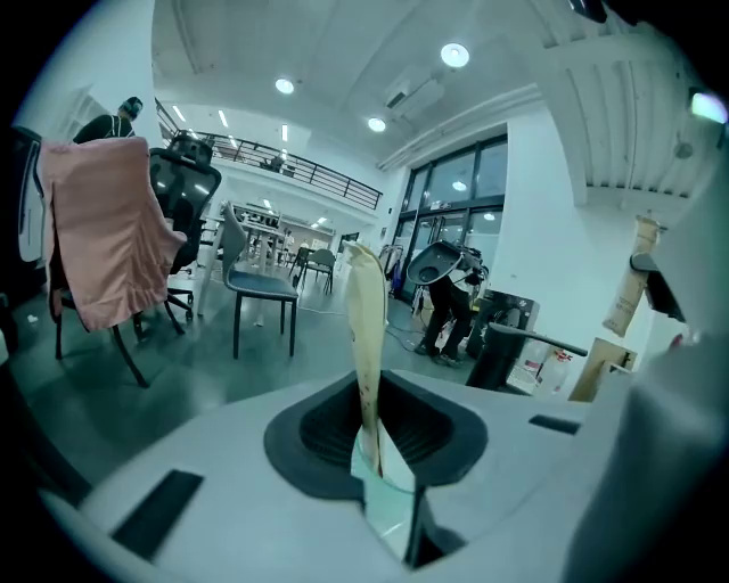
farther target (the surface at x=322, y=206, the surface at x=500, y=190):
surface at x=322, y=206
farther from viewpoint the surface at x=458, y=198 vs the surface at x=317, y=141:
surface at x=317, y=141
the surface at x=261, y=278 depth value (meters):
1.01
